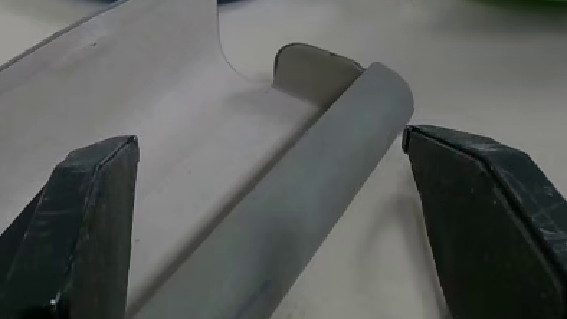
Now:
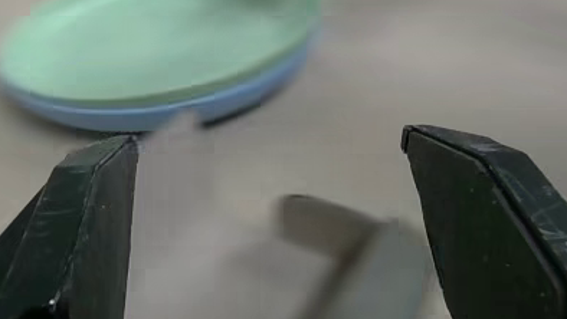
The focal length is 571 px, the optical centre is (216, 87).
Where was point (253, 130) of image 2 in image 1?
[256, 12]
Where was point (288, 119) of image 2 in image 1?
[286, 8]
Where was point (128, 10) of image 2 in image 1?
out of view
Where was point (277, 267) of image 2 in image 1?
[272, 108]
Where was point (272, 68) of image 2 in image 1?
out of view
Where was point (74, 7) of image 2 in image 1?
out of view
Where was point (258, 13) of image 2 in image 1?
out of view
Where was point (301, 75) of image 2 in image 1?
out of view
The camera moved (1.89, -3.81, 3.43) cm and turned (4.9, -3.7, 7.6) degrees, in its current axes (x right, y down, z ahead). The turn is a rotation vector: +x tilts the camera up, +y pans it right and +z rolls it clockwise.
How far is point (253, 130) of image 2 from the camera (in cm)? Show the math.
In image 1: (256, 12)
Lens distortion: small
Corrected for the turn = (256, 12) rotated by (-4.9, 3.7, -7.6) degrees = (286, 54)
Disparity in y = 54 - 130 = -76 px
Pixels from centre = 54 - 87 = -33 px
Depth = (focal length × move down - pixels from centre × move ahead) / disparity = (571 × (-3.81) - (-33) × 3.43) / (-76) = (-2175.51 - (-113.19)) / (-76) = -2062.32 / (-76) = 27.1 cm
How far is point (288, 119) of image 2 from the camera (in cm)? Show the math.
In image 1: (286, 8)
Lens distortion: small
Corrected for the turn = (286, 8) rotated by (-4.9, 3.7, -7.6) degrees = (315, 46)
Disparity in y = 46 - 119 = -73 px
Pixels from centre = 46 - 87 = -41 px
Depth = (focal length × move down - pixels from centre × move ahead) / disparity = (571 × (-3.81) - (-41) × 3.43) / (-73) = (-2175.51 - (-140.63)) / (-73) = -2034.88 / (-73) = 27.9 cm
